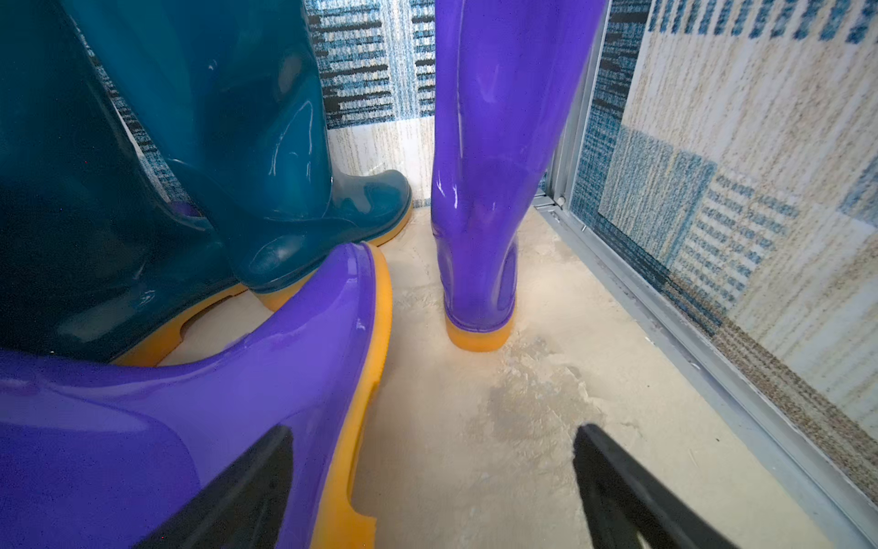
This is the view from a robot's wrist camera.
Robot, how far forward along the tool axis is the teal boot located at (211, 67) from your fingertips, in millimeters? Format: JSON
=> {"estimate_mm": 169}
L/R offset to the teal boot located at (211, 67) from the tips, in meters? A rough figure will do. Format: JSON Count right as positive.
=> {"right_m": -0.15}
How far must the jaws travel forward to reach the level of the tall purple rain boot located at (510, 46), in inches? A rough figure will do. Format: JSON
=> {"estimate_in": 4}
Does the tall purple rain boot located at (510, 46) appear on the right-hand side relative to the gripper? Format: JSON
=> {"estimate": true}
